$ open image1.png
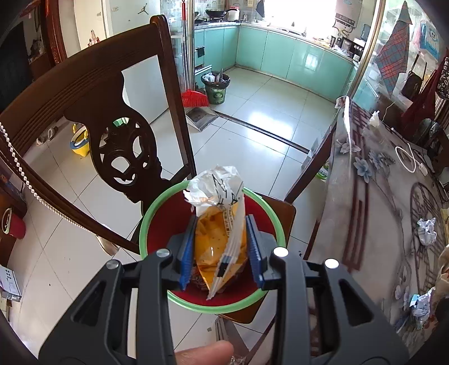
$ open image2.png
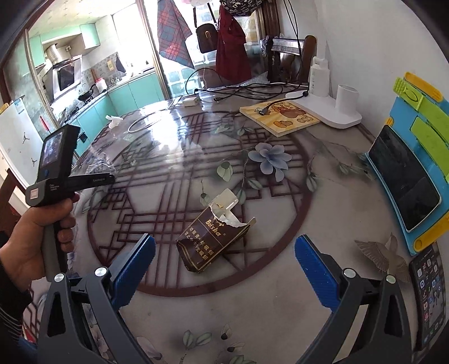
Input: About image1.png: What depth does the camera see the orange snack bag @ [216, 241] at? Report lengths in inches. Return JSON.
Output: {"value_in": 4.2}
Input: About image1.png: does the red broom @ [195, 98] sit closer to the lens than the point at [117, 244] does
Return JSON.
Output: {"value": false}
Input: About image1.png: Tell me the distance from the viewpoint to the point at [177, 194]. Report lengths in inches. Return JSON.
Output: {"value_in": 12.7}
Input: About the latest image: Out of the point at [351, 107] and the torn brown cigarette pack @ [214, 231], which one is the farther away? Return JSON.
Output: {"value": "point at [351, 107]"}
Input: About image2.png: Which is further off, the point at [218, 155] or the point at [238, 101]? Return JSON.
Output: {"value": "point at [238, 101]"}
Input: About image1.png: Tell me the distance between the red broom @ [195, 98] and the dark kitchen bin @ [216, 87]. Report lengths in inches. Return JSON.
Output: {"value_in": 10.5}
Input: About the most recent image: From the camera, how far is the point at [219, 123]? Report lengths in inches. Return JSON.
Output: {"value_in": 15.0}
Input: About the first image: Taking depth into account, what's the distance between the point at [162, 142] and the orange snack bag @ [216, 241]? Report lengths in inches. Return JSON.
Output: {"value_in": 53.3}
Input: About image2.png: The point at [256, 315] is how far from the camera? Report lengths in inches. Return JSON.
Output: {"value_in": 5.3}
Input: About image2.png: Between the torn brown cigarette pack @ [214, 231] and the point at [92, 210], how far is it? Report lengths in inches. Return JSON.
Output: {"value_in": 10.5}
